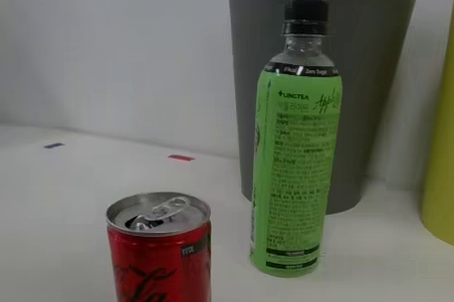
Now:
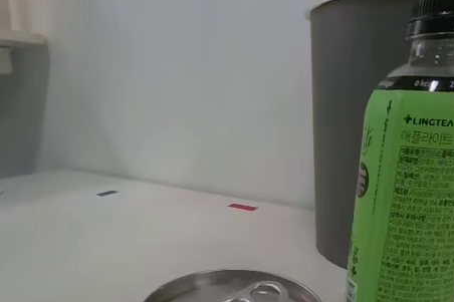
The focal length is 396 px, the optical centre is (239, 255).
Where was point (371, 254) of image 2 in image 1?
[263, 188]
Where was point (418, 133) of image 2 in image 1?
[287, 104]
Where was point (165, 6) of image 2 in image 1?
out of view
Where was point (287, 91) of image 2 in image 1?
[218, 52]
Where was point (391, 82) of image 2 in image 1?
[271, 66]
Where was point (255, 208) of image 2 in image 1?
[192, 158]
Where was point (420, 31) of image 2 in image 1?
[290, 31]
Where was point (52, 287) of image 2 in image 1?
[19, 226]
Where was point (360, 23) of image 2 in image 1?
[264, 7]
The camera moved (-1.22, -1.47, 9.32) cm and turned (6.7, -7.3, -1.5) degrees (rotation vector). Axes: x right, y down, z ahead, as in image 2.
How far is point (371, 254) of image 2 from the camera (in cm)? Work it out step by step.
Same point in image 1: (263, 188)
Lens distortion: small
Without the rotation = (263, 188) rotated by (-6.7, 7.3, 1.5) degrees = (315, 236)
Parallax in x = 315 - 371 = -56 px
Pixels from centre = 315 - 239 = 76 px
Depth = (focal length × move right - pixels from centre × move ahead) / parallax = (396 × (-1.22) - 76 × 9.32) / (-56) = (-483.12 - 708.32) / (-56) = -1191.44 / (-56) = 21.3 cm
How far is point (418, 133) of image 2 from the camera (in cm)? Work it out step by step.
Same point in image 1: (287, 104)
Lens distortion: small
Without the rotation = (287, 104) rotated by (-6.7, 7.3, 1.5) degrees = (340, 154)
Parallax in x = 340 - 418 = -78 px
Pixels from centre = 340 - 239 = 101 px
Depth = (focal length × move right - pixels from centre × move ahead) / parallax = (396 × (-1.22) - 101 × 9.32) / (-78) = (-483.12 - 941.32) / (-78) = -1424.44 / (-78) = 18.3 cm
